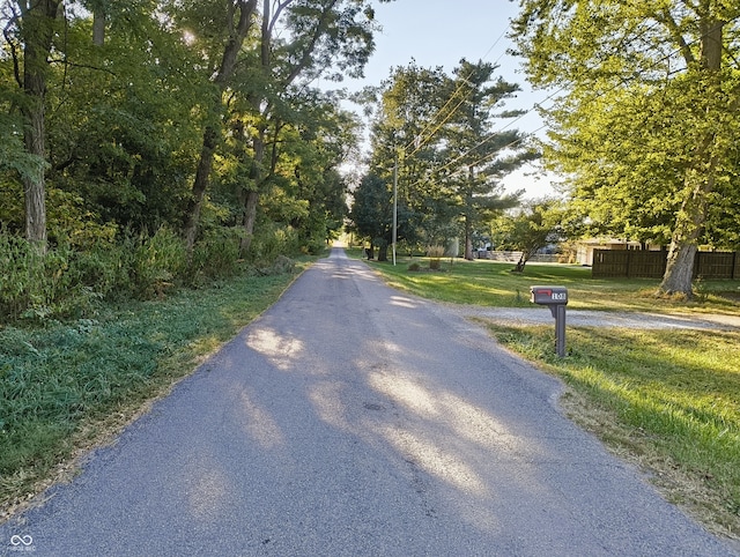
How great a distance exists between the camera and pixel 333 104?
18188mm

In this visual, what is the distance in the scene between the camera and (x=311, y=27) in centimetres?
1561

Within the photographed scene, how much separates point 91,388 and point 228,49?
1125 cm

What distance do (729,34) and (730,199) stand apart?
4679mm

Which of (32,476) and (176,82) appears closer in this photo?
(32,476)

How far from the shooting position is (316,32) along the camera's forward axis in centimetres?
1535

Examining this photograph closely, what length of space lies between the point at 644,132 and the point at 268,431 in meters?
12.1

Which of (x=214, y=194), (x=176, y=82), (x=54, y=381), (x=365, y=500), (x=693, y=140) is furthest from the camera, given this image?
(x=214, y=194)

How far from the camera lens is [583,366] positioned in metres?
5.28

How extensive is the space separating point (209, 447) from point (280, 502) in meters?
0.86

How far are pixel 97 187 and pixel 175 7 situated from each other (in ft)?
23.5

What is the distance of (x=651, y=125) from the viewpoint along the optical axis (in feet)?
34.8

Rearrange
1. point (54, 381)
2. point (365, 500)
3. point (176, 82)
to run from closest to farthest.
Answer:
1. point (365, 500)
2. point (54, 381)
3. point (176, 82)

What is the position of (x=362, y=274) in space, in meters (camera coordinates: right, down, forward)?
(-0.34, -0.18, 18.70)

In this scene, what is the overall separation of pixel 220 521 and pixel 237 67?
14.2 meters

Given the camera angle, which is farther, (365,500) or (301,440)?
(301,440)

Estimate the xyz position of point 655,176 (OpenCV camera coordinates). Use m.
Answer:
(8.46, -3.04, 12.16)

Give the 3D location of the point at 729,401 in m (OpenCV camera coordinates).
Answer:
(3.77, 1.29, 4.30)

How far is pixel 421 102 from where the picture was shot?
109 ft

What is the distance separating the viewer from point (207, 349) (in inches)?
211

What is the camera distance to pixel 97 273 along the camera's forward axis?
7086 millimetres

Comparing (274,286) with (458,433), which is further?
(274,286)

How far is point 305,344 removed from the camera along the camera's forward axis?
585 centimetres
